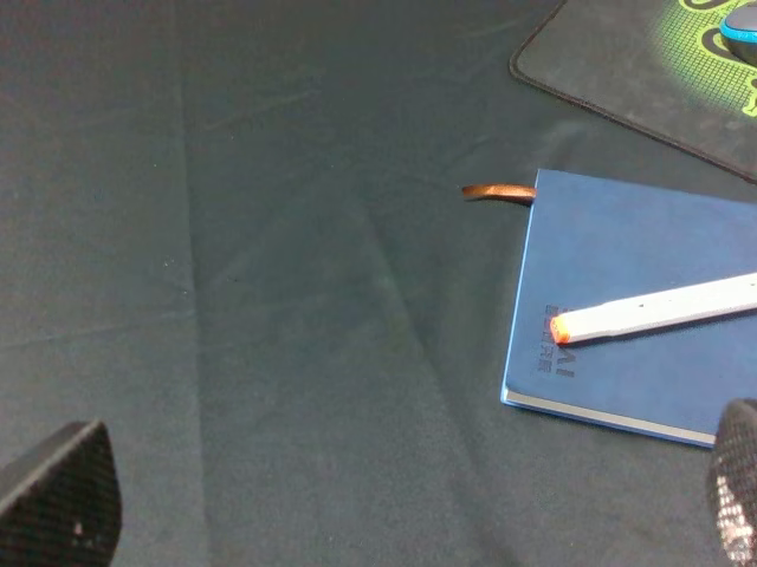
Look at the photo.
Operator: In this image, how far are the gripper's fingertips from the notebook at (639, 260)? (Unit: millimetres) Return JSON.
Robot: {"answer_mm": 311}
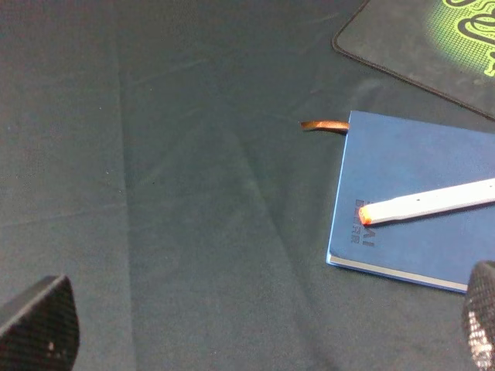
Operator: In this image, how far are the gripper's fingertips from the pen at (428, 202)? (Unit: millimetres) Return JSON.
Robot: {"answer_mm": 283}
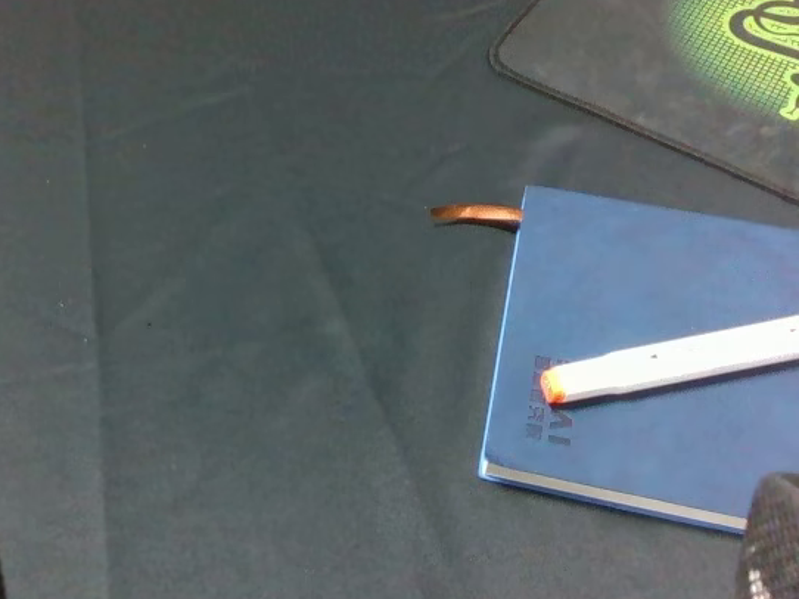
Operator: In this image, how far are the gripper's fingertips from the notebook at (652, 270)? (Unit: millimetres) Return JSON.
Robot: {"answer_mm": 323}
